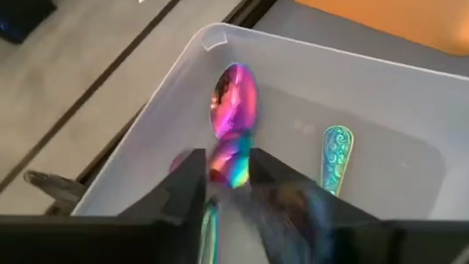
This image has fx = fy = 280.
the slim iridescent utensil at (337, 136) left or right of hand ... right
depth at the slim iridescent utensil at (337, 136) (inches) ... 7.9
